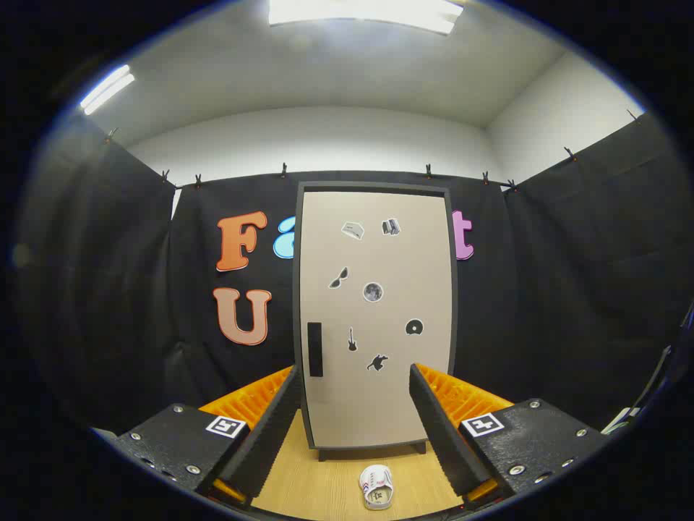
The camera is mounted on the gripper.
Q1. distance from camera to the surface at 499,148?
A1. Roughly 160.7 cm.

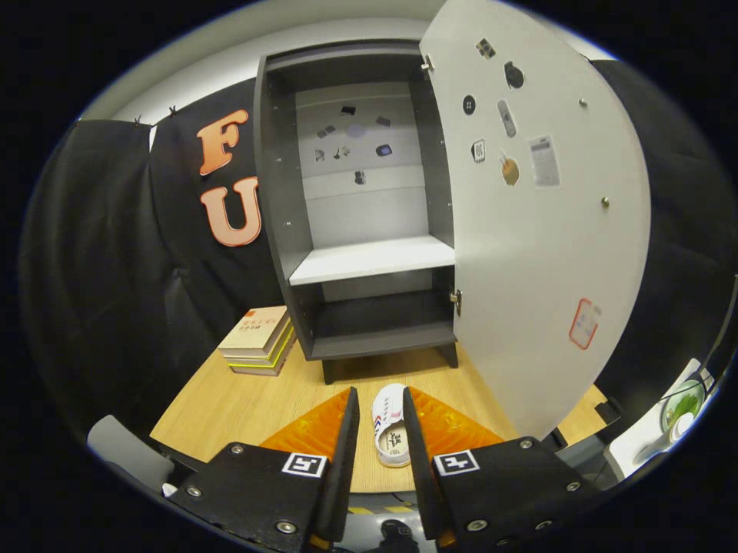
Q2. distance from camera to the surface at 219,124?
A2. Roughly 68.4 cm.

